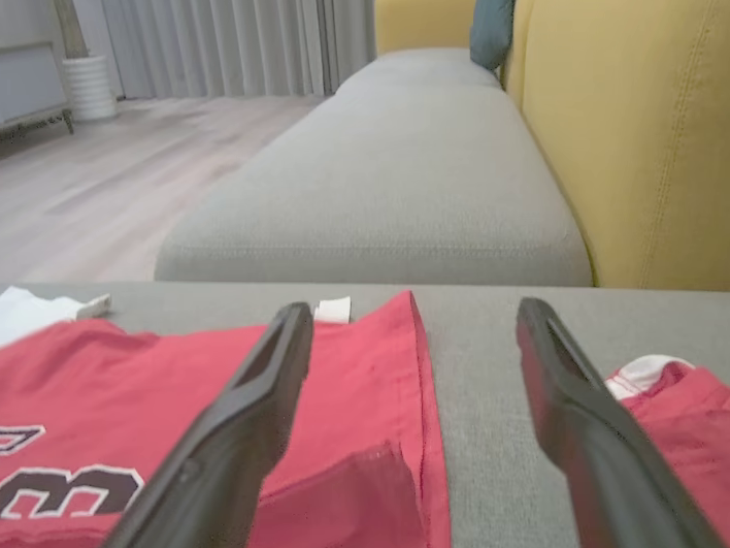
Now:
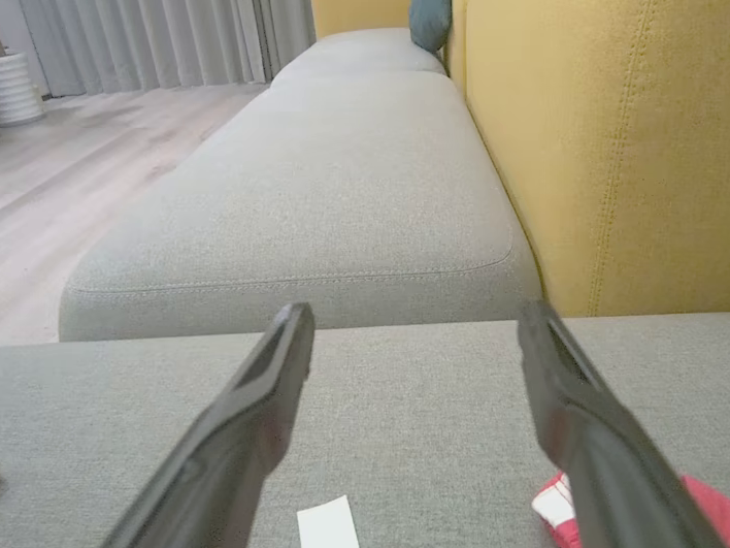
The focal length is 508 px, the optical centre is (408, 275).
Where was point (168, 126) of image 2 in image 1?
[232, 130]
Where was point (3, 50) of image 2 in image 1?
[87, 52]
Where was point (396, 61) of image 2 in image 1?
[455, 76]
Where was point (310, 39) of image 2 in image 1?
[370, 57]
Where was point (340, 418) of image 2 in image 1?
[422, 337]
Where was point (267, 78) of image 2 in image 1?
[327, 91]
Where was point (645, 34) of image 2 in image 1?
[705, 35]
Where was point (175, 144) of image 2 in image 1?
[239, 147]
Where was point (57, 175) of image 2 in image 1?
[130, 168]
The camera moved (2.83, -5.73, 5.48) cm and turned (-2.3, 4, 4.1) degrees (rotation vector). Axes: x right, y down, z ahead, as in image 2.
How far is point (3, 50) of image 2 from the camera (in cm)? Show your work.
Same point in image 1: (87, 52)
Lens distortion: too large to triangulate
Depth ~ 285.1 cm
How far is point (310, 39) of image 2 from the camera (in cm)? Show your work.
Same point in image 1: (370, 57)
Lens distortion: small
Corrected for the turn = (370, 57) rotated by (2.3, -4, -4.1) degrees = (316, 35)
Disparity in x = 316 - 310 = 6 px, too small to triangulate
Depth ~ 340.2 cm
